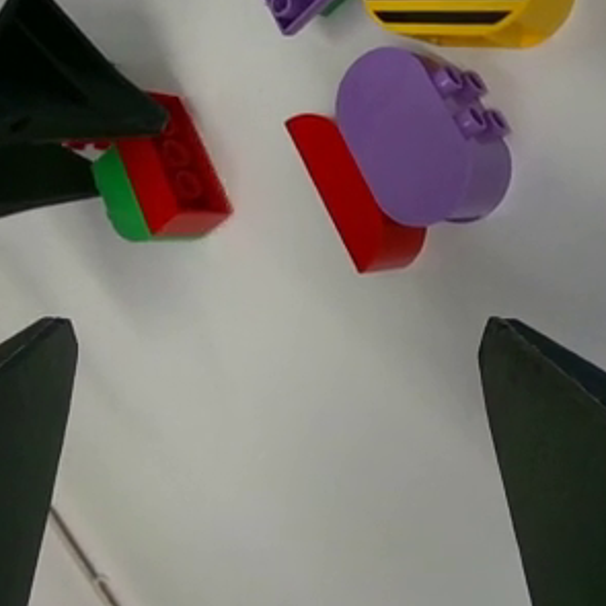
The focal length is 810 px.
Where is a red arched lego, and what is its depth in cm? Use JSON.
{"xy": [379, 243], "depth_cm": 27.5}
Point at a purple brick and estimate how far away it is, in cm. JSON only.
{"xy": [428, 144], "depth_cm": 26.0}
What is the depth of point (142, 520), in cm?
40.0
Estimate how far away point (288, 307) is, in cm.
33.8
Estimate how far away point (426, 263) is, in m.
0.297
